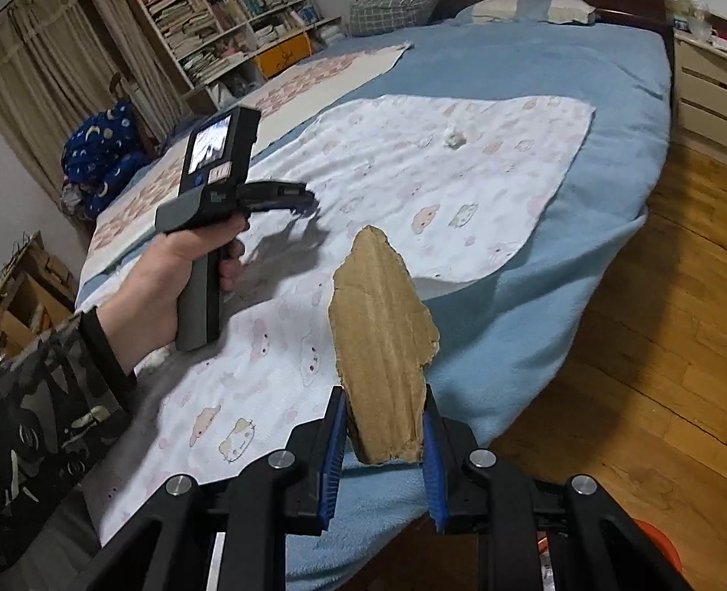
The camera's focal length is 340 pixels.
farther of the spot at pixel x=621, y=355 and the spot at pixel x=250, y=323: The spot at pixel x=621, y=355
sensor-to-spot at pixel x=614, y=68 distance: 0.43 metres
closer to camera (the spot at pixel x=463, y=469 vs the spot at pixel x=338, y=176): The spot at pixel x=463, y=469
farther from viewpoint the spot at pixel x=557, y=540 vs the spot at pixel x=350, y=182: The spot at pixel x=350, y=182
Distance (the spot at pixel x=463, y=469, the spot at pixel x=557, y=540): 0.03 metres
